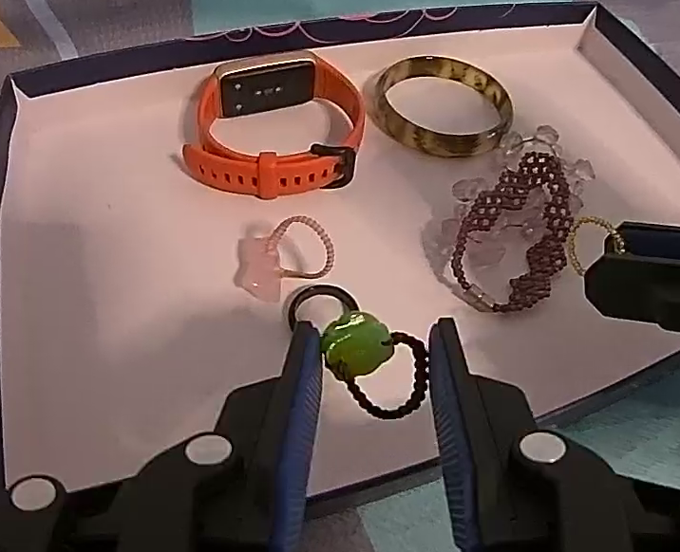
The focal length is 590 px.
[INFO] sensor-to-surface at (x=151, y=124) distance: 9.0 inches
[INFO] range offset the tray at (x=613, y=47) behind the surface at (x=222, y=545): 7.7 inches
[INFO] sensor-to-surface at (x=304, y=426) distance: 3.8 inches
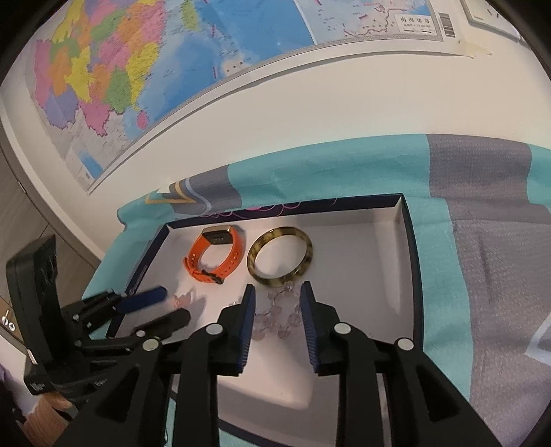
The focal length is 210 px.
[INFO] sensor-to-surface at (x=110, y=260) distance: 14.9 inches
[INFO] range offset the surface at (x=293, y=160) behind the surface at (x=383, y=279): 3.7 inches
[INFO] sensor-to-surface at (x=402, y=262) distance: 5.5 inches
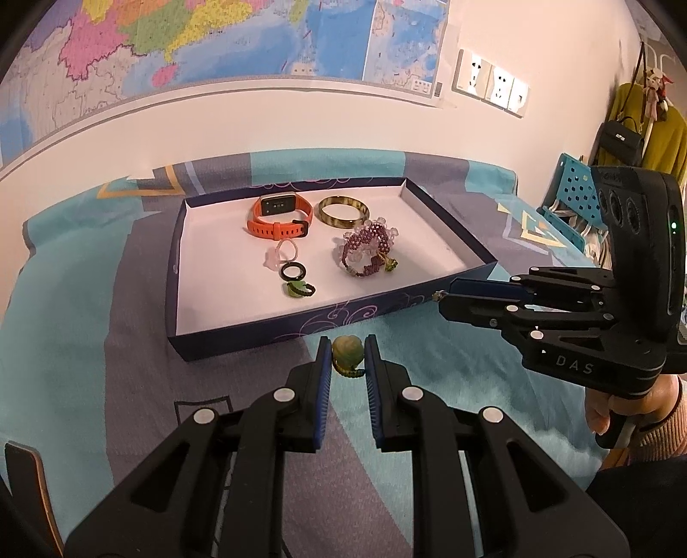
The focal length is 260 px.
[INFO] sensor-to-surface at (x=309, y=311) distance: 6.6 inches
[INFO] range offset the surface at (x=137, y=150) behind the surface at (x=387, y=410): 6.8 inches
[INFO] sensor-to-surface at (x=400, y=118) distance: 14.7 inches
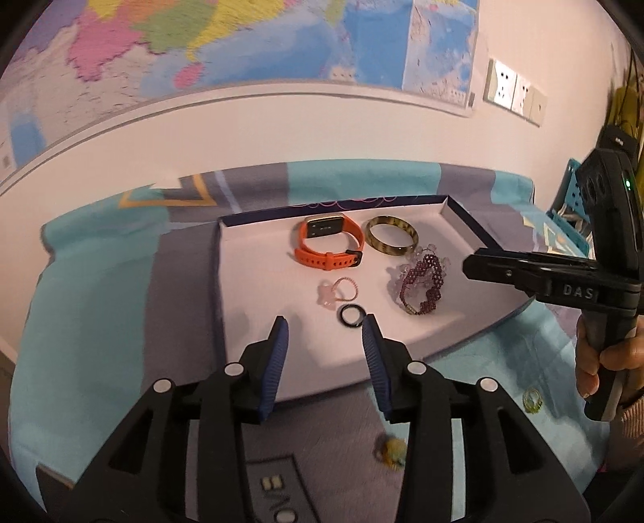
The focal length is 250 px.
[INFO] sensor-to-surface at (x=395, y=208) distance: 11.6 inches
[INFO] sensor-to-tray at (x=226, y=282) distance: 8.3 inches
